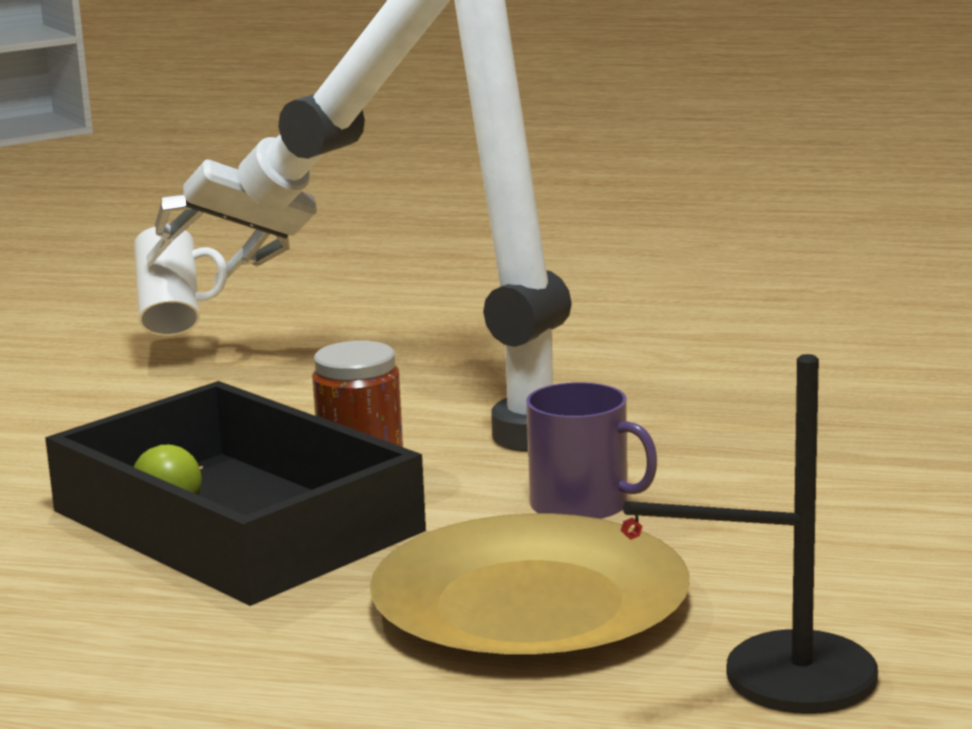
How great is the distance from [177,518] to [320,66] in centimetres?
241.3

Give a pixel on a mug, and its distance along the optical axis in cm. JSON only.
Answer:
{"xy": [582, 450], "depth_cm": 170.2}

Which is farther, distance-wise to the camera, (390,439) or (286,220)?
(286,220)

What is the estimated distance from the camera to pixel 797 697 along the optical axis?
1384 mm

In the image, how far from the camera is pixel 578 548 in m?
1.65

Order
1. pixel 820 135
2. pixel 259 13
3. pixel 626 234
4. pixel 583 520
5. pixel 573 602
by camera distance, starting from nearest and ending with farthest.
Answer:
pixel 573 602
pixel 583 520
pixel 626 234
pixel 820 135
pixel 259 13

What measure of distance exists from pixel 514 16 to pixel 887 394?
2.61 metres

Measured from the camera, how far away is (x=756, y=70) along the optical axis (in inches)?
146.19

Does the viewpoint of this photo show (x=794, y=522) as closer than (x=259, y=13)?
Yes

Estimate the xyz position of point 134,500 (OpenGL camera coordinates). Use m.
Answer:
(-0.310, -0.120, -1.679)

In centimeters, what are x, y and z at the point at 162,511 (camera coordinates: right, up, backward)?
(-28.0, -12.7, -164.9)

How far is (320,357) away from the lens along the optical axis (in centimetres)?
179.8

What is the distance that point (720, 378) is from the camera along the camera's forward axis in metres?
2.07

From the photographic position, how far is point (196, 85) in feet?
12.41

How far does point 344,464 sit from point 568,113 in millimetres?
1749

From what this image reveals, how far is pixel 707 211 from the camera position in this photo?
2.73 metres

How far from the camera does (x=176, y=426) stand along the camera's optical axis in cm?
185.7

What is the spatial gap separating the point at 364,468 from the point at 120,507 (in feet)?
0.73
